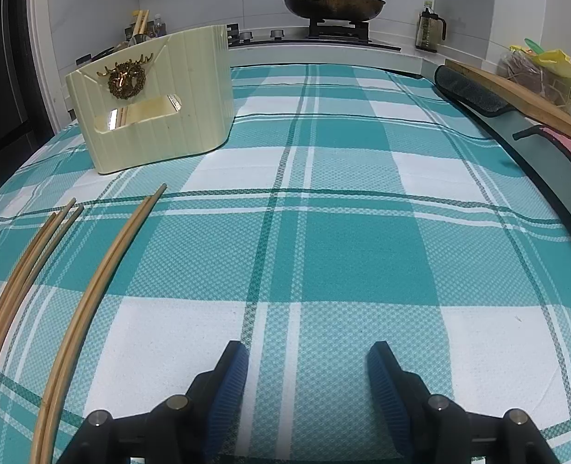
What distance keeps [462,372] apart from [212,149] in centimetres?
27.3

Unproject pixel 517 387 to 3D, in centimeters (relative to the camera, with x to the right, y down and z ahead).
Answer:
(11.4, 7.2, 8.8)

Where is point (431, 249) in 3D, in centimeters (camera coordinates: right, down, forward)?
(9.0, 0.9, 15.9)

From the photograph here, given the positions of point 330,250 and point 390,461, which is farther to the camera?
point 330,250

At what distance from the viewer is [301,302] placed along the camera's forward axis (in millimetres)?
138

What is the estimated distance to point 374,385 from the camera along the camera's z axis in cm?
9.9

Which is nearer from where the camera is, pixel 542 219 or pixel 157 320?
pixel 157 320

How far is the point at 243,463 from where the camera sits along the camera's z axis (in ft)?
0.270

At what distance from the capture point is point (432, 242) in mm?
163

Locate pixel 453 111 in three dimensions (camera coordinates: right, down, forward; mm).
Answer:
(270, -211, 382)

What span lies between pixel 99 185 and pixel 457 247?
0.324m

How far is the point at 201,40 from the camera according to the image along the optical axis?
19.6cm

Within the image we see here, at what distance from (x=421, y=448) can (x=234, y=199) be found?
18.8 centimetres

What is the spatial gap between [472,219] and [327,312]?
138 millimetres

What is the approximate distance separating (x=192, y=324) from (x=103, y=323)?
5.9 cm

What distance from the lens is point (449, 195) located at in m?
0.201

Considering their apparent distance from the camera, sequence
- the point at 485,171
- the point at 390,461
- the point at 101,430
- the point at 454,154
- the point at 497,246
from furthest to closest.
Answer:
the point at 454,154
the point at 485,171
the point at 497,246
the point at 390,461
the point at 101,430

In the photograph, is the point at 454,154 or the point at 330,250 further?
the point at 454,154

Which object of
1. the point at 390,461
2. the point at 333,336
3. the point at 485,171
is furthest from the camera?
the point at 485,171

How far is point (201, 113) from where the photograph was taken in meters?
0.241

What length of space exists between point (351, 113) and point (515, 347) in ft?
1.043

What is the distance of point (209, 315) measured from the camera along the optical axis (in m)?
0.135

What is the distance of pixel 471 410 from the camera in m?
0.087
